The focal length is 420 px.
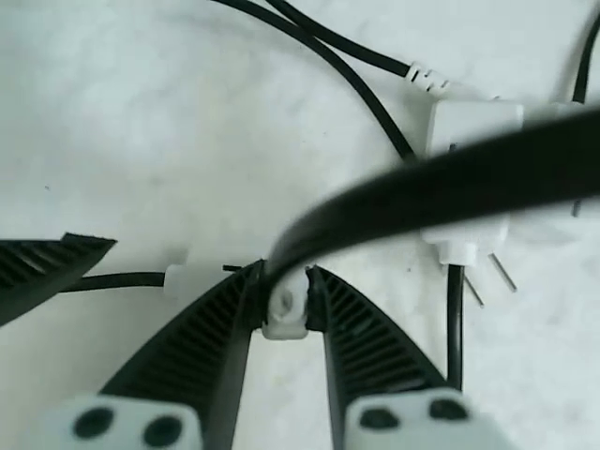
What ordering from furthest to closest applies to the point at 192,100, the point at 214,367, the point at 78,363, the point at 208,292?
the point at 192,100 → the point at 78,363 → the point at 208,292 → the point at 214,367

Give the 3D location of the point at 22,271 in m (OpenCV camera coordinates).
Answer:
(-0.070, 0.011, 0.102)

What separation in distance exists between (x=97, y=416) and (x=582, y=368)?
0.16 meters

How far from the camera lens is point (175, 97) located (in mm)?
170

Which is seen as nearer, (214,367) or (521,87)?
(214,367)

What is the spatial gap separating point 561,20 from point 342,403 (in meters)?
0.19

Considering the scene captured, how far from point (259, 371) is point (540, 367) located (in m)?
0.10

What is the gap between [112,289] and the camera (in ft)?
0.51

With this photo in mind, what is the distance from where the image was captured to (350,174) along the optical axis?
0.549 ft

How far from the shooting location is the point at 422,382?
3.38 inches

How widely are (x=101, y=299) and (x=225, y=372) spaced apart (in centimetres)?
8.5

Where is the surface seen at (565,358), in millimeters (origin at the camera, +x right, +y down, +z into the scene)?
(94, 49, 157)

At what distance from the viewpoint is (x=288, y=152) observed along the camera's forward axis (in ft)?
0.55

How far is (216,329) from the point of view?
0.10 metres

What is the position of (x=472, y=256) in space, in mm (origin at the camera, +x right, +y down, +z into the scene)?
(57, 11, 150)

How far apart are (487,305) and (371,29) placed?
122 millimetres

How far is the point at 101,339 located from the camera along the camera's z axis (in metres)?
0.15

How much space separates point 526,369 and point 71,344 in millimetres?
164

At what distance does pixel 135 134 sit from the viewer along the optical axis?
16.7cm

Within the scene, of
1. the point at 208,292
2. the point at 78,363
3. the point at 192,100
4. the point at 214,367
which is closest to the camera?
the point at 214,367

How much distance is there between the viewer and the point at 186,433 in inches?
2.78

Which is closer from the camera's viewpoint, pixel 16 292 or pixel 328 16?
pixel 16 292

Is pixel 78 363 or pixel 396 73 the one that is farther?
pixel 396 73
